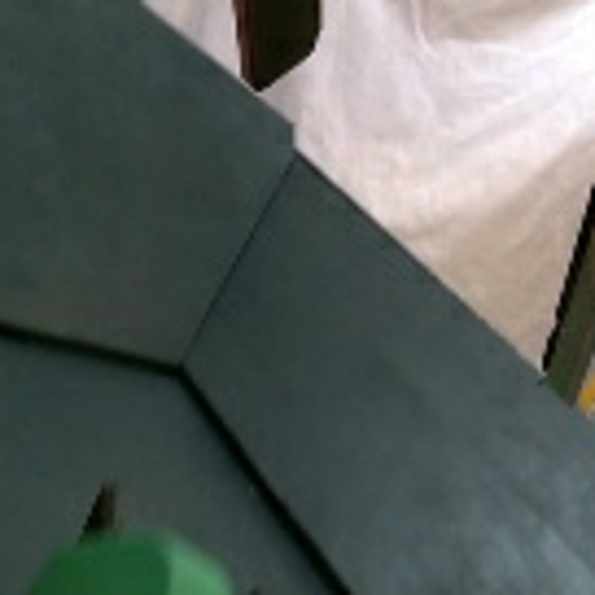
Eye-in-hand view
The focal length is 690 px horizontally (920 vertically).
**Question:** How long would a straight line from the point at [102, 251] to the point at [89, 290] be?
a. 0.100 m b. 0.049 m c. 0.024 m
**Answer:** c.

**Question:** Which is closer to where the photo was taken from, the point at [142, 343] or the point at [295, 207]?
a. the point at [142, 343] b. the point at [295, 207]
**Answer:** a.

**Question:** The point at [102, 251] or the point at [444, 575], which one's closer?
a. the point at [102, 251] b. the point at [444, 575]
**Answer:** b.

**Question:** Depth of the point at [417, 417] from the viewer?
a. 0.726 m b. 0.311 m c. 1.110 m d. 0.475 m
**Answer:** d.

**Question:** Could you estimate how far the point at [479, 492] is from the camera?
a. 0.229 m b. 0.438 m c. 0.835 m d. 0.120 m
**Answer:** b.

